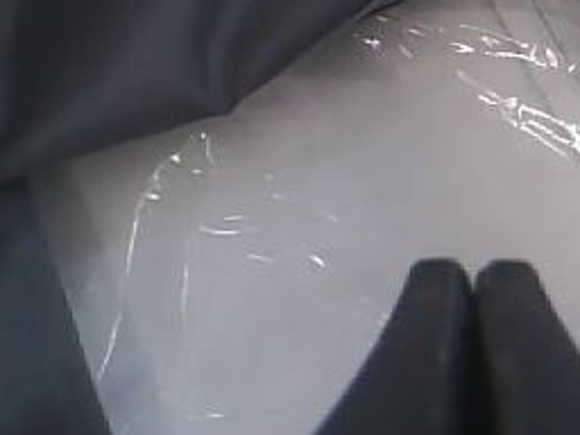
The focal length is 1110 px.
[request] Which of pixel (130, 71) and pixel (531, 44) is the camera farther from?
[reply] pixel (531, 44)
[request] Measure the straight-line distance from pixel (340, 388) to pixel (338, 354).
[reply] around 0.4 inches
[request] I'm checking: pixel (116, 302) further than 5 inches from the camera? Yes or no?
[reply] yes
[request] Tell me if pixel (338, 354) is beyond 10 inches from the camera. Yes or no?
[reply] yes
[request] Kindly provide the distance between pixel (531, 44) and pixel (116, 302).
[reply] around 6.4 inches
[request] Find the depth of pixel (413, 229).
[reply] around 13.2 inches
